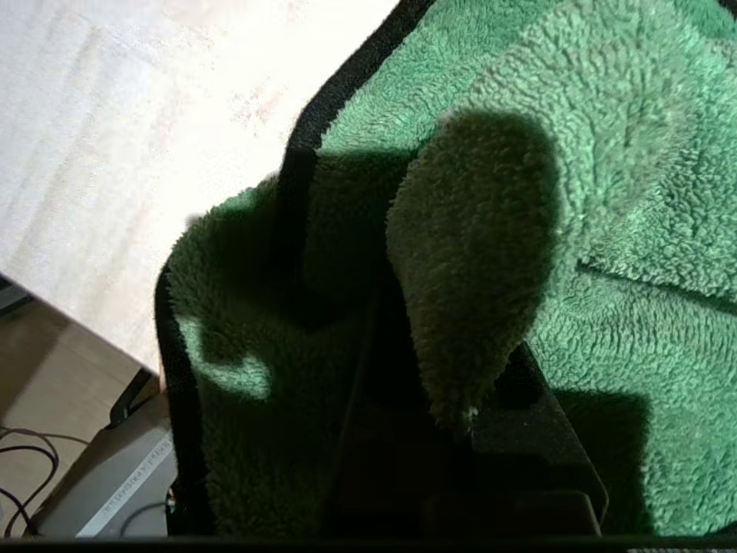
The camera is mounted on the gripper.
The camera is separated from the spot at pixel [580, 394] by 0.125 m.
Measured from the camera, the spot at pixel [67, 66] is 0.141 m away.
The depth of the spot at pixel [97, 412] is 0.947 m.
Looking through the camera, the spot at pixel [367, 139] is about 0.120 m away.
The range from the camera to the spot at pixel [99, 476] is 0.694 m.
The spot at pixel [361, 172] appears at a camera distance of 0.122 m.
